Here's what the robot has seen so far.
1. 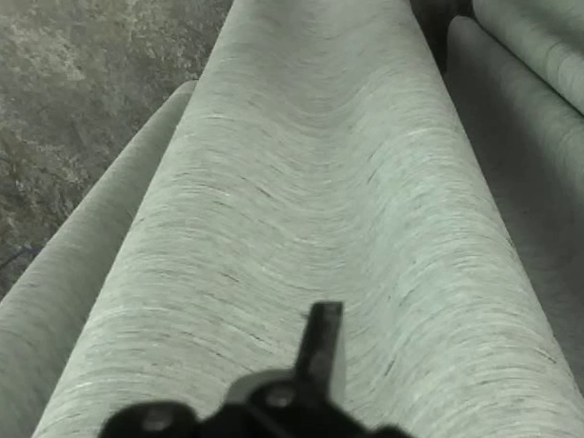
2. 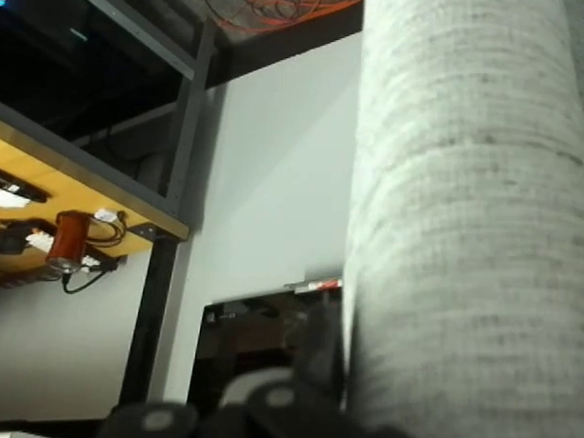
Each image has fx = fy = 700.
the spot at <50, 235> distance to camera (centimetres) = 213.8
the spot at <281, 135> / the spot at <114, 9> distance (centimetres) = 59.5
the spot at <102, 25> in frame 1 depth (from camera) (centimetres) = 148.2
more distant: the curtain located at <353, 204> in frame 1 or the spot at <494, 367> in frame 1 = curtain located at <353, 204> in frame 1
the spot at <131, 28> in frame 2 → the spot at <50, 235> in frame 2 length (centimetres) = 66.2
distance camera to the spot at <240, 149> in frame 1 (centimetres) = 64.2
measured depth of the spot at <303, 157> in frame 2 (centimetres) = 211.3
